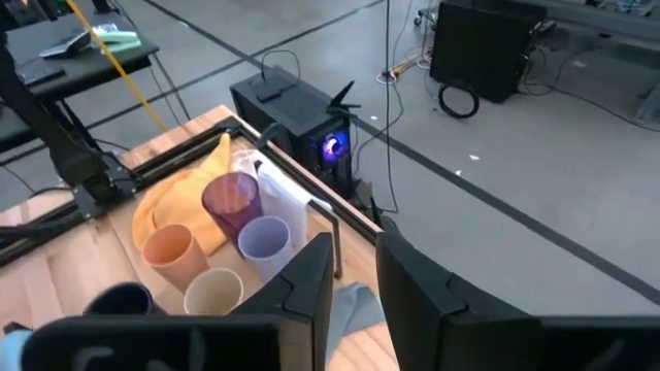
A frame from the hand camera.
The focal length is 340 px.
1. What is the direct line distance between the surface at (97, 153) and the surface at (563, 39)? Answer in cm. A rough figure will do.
Approx. 282 centimetres
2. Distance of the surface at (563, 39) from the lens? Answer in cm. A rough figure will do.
Approx. 231 centimetres
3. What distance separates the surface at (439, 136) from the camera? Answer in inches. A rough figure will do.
Approx. 83 inches
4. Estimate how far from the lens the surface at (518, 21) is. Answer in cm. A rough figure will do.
Approx. 186 centimetres
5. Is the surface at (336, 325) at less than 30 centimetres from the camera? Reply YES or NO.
NO
